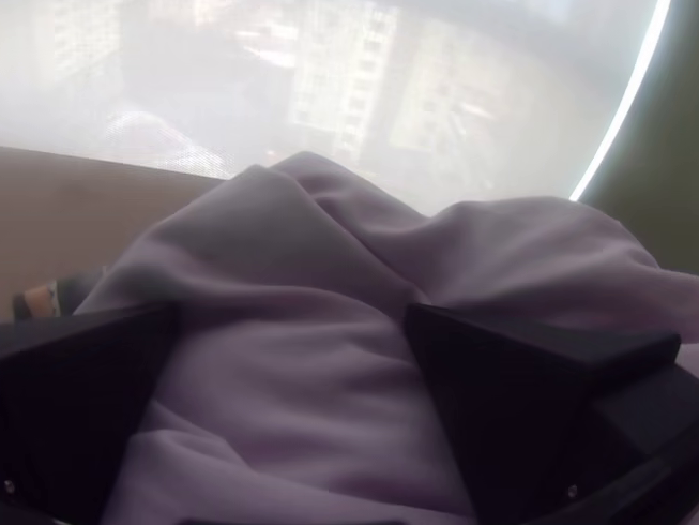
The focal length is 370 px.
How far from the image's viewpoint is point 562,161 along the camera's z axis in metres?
0.481

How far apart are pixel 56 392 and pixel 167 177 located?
207 millimetres

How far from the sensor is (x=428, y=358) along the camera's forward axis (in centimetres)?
9.6

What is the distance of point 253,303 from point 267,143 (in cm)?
40.7

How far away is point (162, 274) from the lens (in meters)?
0.092

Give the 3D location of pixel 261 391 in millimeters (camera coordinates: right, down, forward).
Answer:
(-21, 32, 85)

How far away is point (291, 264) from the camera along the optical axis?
10.7cm

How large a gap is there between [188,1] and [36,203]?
292mm

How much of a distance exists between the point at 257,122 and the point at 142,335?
1.364 ft

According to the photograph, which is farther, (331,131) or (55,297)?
(331,131)

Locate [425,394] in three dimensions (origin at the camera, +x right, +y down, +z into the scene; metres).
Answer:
(0.022, 0.038, 0.099)

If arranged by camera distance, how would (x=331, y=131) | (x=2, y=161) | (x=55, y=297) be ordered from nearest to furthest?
(x=55, y=297), (x=2, y=161), (x=331, y=131)

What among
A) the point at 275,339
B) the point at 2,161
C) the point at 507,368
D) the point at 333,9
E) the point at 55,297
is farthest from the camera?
the point at 333,9

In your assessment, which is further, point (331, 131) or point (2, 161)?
point (331, 131)

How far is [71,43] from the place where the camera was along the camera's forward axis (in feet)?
1.025

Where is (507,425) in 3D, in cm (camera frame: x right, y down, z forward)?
(3.3, 3.4, 6.5)

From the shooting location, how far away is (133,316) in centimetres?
7.2

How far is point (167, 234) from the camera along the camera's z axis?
0.099m

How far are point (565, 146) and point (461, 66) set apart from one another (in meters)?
0.213

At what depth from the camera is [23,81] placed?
334 millimetres

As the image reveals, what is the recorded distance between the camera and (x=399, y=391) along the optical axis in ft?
0.317
